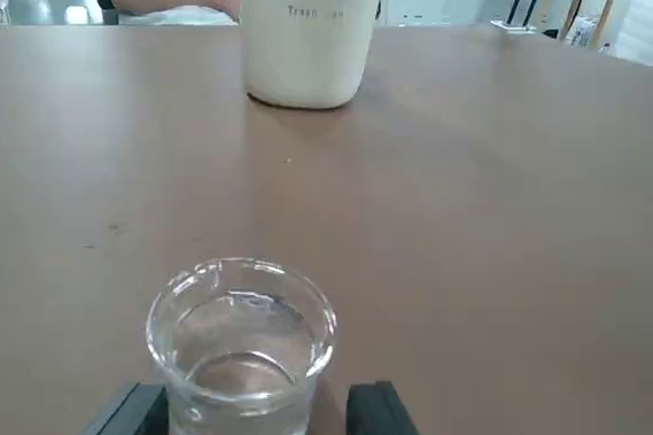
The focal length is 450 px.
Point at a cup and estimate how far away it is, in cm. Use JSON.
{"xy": [306, 23], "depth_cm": 38.4}
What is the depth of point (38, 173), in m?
0.322
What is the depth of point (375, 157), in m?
0.382
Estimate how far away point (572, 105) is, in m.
0.524
